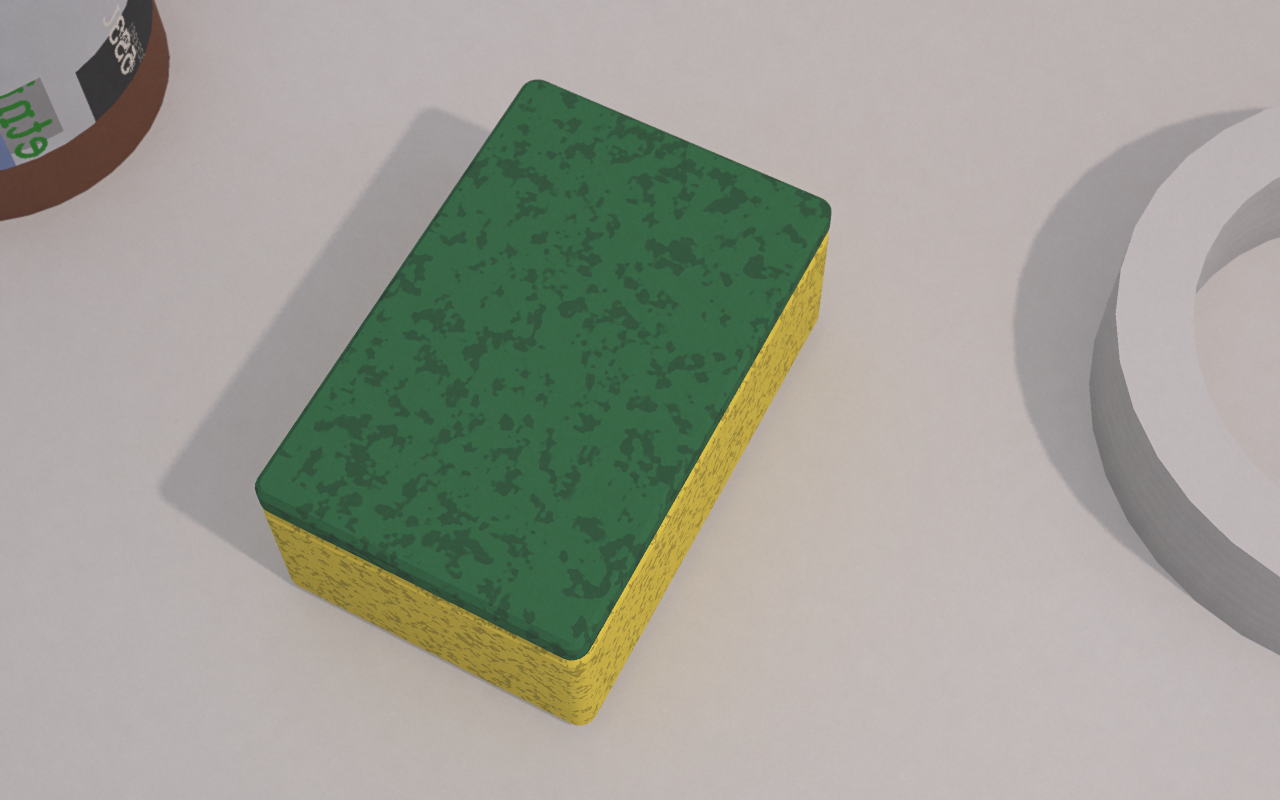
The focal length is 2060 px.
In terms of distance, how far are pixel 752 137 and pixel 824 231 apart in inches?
2.15

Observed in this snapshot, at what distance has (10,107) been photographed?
34.9cm

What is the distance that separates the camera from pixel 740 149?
380mm

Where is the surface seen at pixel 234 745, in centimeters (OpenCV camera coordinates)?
(-6.4, 5.5, 32.8)

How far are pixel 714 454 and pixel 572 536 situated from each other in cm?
3.3

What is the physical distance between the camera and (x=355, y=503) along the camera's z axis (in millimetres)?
308

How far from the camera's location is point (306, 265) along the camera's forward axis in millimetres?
370

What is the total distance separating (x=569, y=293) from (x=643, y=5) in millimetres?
94

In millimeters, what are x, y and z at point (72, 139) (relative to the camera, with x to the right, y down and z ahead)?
(-100, -46, 365)

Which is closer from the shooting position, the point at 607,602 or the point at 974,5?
the point at 607,602

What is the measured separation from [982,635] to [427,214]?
0.125m

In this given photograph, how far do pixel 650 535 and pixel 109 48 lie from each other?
135 mm

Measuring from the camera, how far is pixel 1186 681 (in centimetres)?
33.1

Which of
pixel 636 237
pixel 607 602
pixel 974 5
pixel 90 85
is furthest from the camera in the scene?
pixel 974 5

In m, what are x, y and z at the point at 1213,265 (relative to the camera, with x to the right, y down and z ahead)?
(0.100, -0.023, 0.360)

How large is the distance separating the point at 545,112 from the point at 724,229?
1.46 inches

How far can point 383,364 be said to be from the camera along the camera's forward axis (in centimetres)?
31.9

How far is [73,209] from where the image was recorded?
376mm

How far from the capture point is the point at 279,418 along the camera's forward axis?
1.165 feet

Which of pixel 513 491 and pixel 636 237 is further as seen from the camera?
pixel 636 237

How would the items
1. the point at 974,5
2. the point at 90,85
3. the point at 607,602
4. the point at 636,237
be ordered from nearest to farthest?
the point at 607,602
the point at 636,237
the point at 90,85
the point at 974,5

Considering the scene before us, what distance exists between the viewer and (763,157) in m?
0.379

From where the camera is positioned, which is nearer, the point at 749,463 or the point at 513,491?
the point at 513,491
